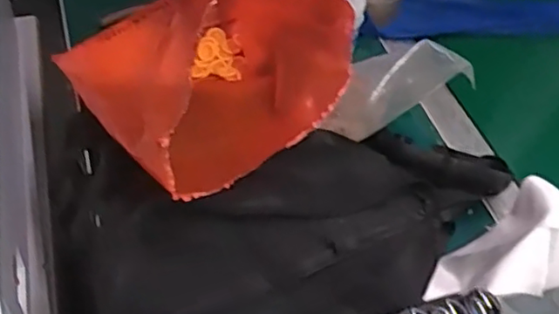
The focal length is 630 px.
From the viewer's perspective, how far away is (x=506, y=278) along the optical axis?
17.66 inches

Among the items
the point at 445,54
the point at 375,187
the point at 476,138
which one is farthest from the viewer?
the point at 476,138

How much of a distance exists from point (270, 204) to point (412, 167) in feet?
0.456

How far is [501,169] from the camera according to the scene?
56.3cm

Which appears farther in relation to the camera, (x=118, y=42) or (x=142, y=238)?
(x=118, y=42)

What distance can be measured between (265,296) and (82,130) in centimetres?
23.6

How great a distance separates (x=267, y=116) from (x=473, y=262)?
208mm

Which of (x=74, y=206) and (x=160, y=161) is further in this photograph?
(x=74, y=206)

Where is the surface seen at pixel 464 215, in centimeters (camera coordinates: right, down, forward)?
(17.0, 5.4, 58.3)

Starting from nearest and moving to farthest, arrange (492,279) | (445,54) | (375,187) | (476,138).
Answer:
(492,279) < (445,54) < (375,187) < (476,138)

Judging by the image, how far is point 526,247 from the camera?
1.463 ft

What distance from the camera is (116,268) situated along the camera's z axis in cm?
48.6

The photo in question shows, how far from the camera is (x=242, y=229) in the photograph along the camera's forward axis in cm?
51.1

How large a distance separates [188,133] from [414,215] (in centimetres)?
20.7

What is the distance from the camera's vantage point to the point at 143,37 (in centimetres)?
57.1

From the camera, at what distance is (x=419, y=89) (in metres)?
0.557

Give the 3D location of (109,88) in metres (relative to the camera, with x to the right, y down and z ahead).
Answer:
(-0.159, -0.064, 0.583)

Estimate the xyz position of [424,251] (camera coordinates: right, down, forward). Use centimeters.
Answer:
(12.2, 8.0, 53.6)

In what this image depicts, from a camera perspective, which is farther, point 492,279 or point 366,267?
point 366,267

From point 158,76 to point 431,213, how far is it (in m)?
0.260

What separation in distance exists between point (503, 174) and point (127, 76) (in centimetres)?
35.0

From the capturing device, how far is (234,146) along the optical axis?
53.4 cm

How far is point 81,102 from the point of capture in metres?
0.591
